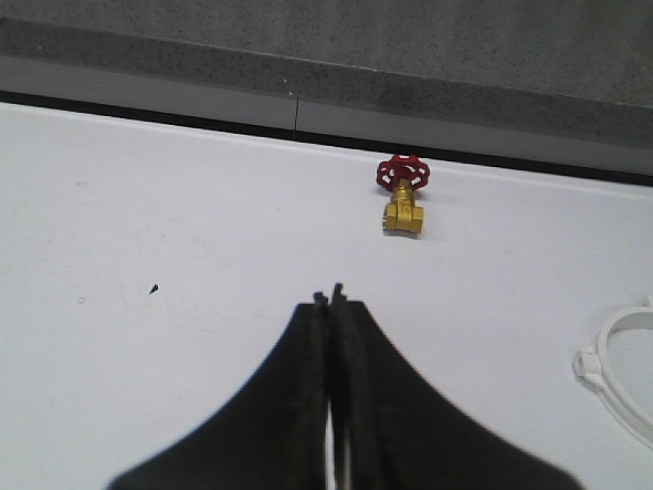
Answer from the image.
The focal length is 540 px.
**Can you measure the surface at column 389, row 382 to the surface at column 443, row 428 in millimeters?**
Roughly 15 mm.

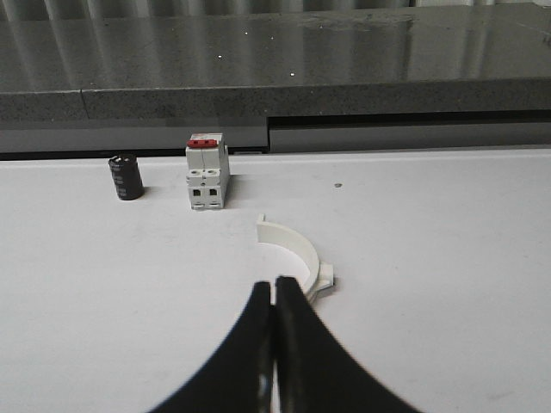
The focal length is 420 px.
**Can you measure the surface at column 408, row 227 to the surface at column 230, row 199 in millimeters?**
Roughly 193 mm.

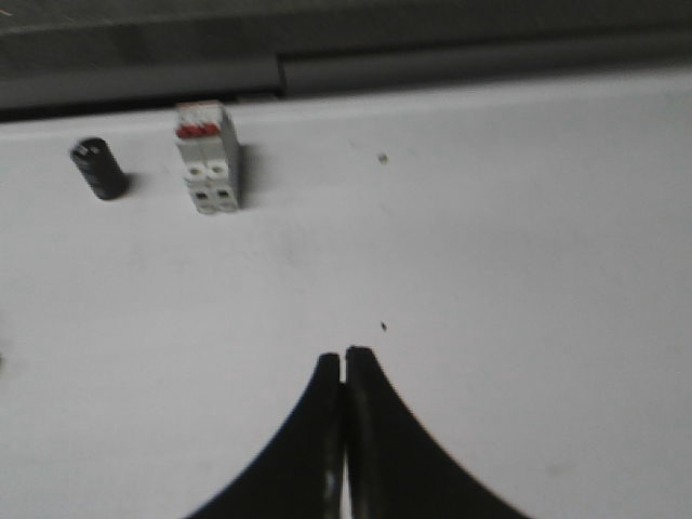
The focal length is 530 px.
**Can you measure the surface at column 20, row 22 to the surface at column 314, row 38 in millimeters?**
Roughly 245 mm.

